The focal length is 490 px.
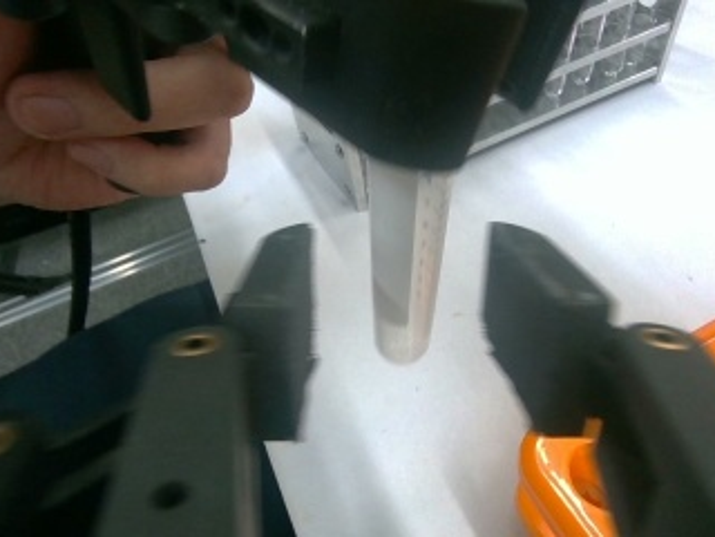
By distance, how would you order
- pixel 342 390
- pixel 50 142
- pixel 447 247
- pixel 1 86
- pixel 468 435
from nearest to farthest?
pixel 1 86 → pixel 50 142 → pixel 468 435 → pixel 342 390 → pixel 447 247

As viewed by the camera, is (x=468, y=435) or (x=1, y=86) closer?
(x=1, y=86)

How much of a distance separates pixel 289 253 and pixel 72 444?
48mm

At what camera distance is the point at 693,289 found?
0.736ft

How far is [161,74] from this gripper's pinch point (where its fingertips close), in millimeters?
88

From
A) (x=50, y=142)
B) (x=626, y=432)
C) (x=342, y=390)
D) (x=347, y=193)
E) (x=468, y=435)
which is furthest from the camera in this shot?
(x=347, y=193)

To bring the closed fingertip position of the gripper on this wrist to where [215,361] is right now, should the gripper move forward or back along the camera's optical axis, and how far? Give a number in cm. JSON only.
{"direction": "back", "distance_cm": 4.3}

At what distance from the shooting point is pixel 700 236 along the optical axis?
245 millimetres

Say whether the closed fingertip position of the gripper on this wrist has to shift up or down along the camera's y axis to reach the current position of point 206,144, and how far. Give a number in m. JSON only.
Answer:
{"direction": "up", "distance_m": 0.048}

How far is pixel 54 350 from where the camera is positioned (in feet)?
1.03

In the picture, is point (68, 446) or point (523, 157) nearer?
point (68, 446)

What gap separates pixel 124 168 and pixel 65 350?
0.22m

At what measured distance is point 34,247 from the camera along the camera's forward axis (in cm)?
133.7

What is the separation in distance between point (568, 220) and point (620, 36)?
5.49 inches

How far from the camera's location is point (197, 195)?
0.34 meters

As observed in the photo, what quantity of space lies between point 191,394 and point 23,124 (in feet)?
0.34

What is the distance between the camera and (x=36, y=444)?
0.199ft

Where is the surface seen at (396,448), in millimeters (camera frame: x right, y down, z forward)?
(16, 73, 197)

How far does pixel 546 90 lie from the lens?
12.41 inches

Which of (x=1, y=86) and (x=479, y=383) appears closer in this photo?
(x=1, y=86)

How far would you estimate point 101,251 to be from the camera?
4.240 ft

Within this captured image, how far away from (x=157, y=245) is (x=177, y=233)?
0.193 feet

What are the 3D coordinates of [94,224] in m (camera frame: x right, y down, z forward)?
(-0.735, -0.122, 1.363)

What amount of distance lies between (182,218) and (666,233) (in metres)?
1.28

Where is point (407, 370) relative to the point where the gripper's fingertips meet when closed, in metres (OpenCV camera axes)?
(0.012, 0.038, 0.108)

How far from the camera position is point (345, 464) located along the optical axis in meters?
0.20

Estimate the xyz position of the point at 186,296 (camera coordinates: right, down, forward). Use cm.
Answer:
(-12.0, 2.0, 34.3)
